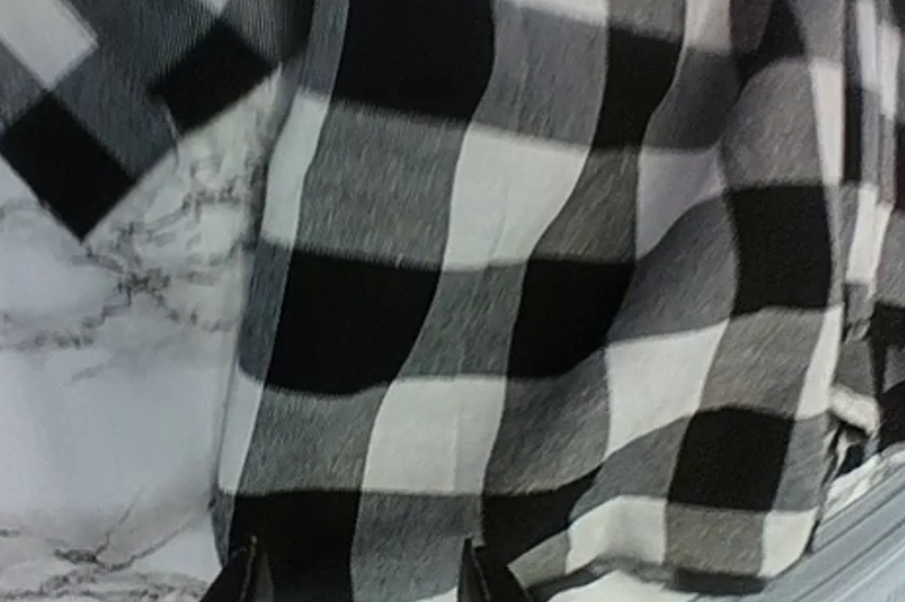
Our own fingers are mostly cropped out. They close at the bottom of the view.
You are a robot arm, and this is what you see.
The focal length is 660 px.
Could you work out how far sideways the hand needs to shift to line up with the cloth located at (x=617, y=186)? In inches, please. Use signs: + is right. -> 3
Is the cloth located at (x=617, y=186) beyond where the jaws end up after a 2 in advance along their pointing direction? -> yep
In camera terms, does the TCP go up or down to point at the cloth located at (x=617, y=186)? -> up
